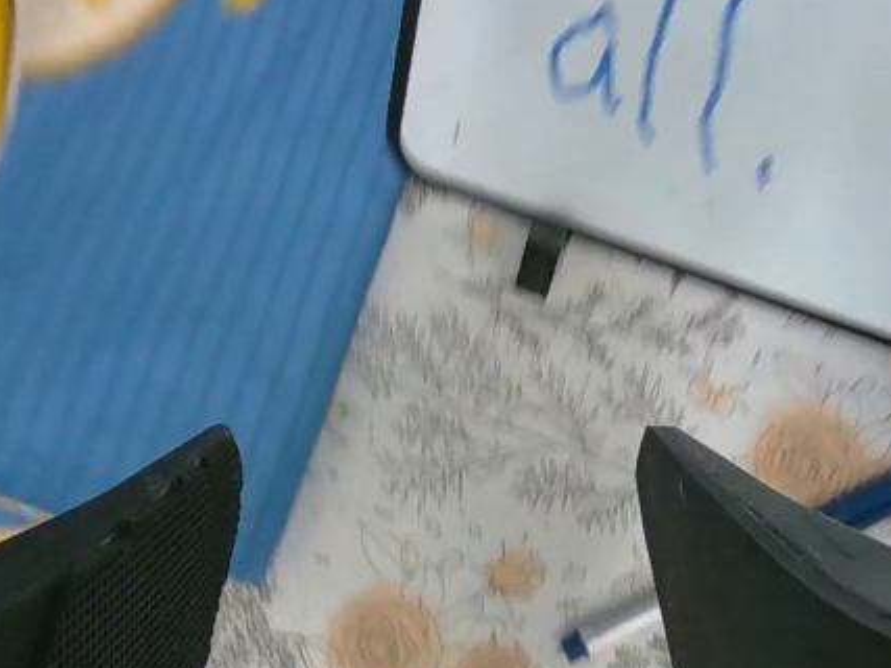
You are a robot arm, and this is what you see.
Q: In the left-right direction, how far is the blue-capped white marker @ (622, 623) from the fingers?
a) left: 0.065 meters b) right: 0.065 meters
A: b
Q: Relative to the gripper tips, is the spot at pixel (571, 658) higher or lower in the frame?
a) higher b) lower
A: b
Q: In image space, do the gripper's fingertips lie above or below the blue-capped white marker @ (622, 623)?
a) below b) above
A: b
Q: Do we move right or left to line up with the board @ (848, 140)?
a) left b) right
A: b
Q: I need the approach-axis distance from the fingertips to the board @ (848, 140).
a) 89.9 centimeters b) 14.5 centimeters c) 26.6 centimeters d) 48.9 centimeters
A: b
